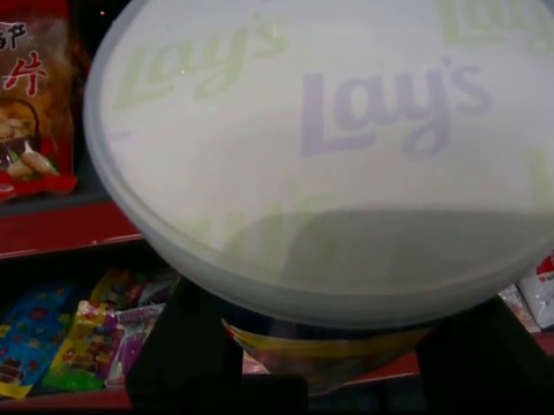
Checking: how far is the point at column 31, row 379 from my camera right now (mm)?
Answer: About 699 mm from the camera.
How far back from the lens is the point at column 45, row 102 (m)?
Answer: Roughly 0.40 m from the viewpoint.
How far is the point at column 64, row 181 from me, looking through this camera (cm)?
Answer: 37 cm from the camera.
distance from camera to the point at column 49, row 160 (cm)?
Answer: That's 37 cm.
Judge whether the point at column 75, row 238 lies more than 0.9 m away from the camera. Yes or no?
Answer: No
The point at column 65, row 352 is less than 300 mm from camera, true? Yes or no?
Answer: No
